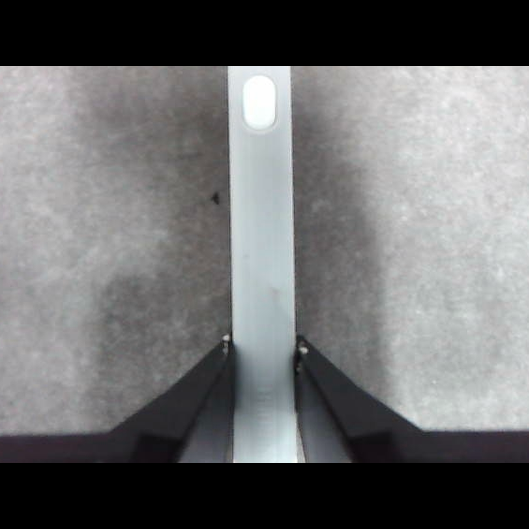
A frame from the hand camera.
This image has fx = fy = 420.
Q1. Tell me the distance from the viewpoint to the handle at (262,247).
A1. 11.6 cm

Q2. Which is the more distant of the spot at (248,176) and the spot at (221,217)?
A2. the spot at (221,217)

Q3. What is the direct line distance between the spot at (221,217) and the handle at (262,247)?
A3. 3.1 cm

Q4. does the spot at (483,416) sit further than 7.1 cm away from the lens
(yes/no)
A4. yes

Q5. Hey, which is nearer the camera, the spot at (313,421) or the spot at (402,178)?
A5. the spot at (313,421)

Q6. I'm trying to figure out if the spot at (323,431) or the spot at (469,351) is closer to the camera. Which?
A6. the spot at (323,431)

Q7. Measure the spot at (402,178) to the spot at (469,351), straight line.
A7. 6.5 cm

